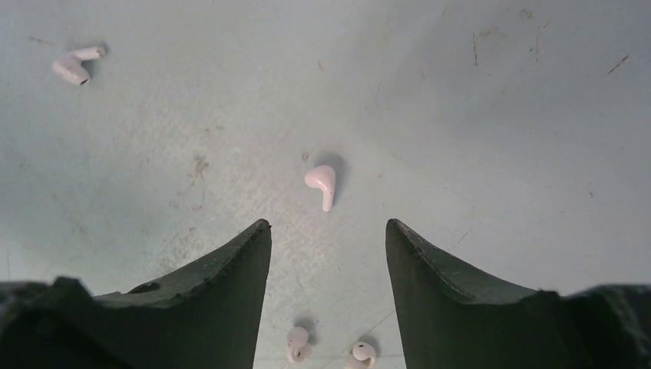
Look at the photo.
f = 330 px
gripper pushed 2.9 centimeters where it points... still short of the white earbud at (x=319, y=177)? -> yes
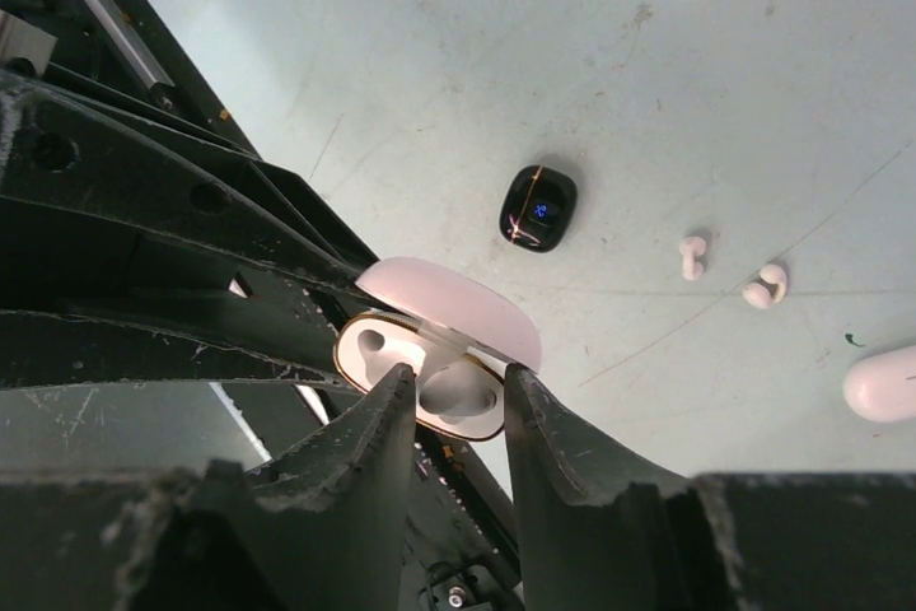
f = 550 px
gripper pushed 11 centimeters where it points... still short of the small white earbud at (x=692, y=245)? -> yes
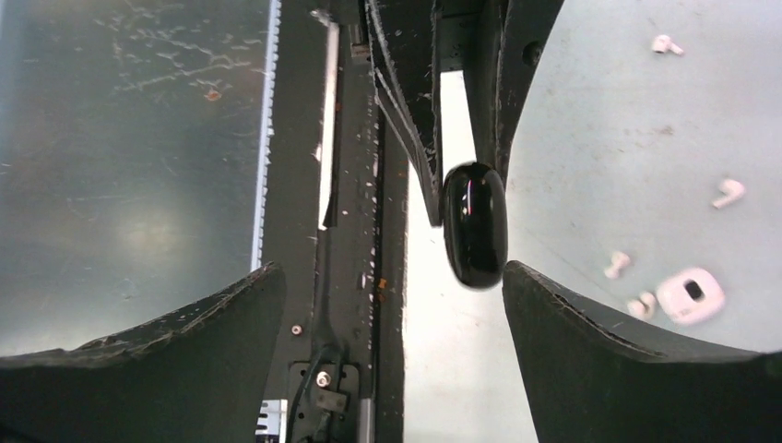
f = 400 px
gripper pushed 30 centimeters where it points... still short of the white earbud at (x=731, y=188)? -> no
